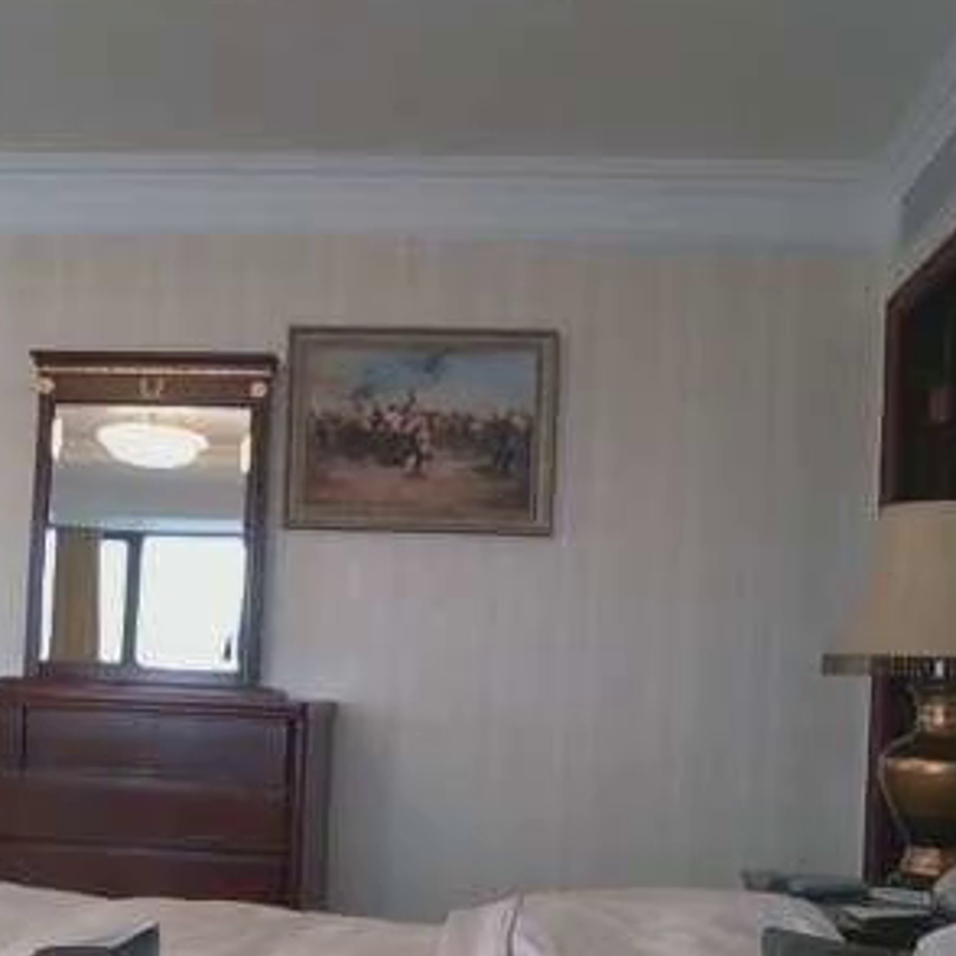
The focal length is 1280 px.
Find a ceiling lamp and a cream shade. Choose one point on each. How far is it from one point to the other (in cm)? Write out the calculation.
Ceiling lamp: pixel (154, 447), depth: about 373.3 cm
Cream shade: pixel (944, 599), depth: about 224.3 cm
Difference in the image plane: about 176.3 cm
Depth difference = 373.3 - 224.3 = 149.0 cm
Total distance = sqrt(difference in the image plane^2 + depth difference^2) = sqrt(176.3^2 + 149.0^2) = 230.8 cm
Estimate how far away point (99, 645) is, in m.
3.74
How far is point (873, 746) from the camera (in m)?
3.48
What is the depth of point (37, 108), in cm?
342.4
